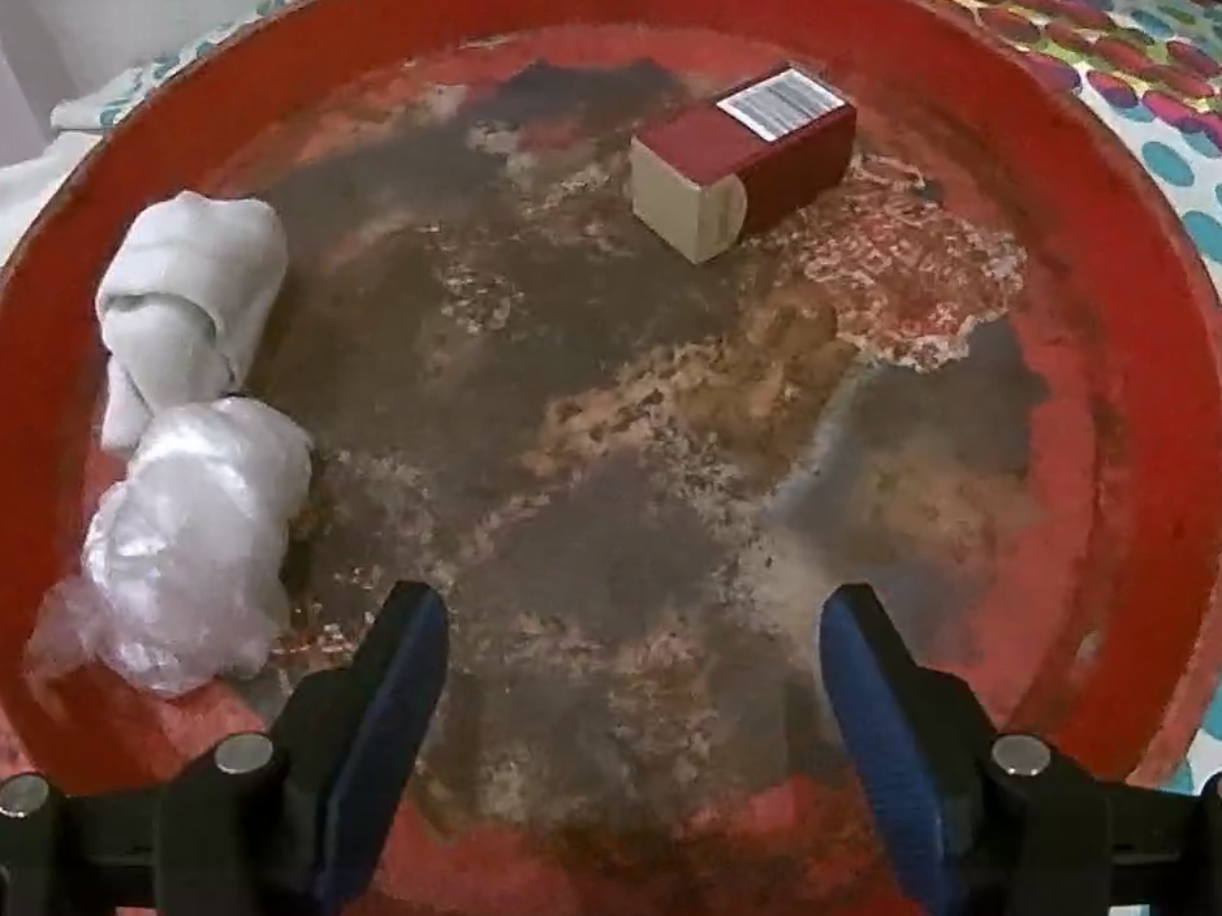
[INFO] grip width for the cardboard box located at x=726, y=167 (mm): 38
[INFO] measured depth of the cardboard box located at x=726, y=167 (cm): 19.6
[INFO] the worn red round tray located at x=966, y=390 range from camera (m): 0.190
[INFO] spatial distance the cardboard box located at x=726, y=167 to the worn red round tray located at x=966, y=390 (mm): 83
